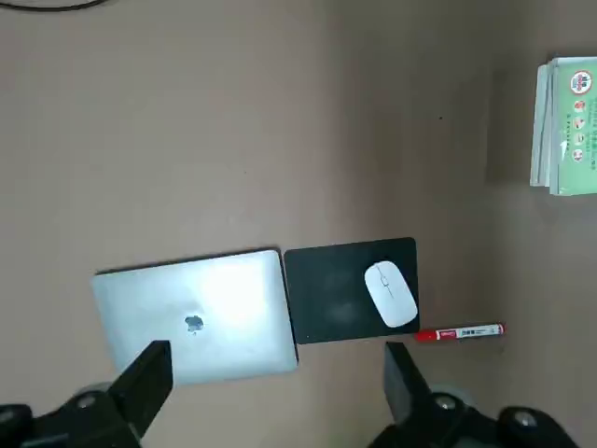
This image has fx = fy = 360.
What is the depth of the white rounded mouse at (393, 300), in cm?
59.6
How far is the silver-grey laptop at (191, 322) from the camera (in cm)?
59.6
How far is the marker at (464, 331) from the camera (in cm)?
59.2
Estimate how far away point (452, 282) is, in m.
0.581
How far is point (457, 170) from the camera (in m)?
0.547
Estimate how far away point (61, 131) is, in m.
0.537
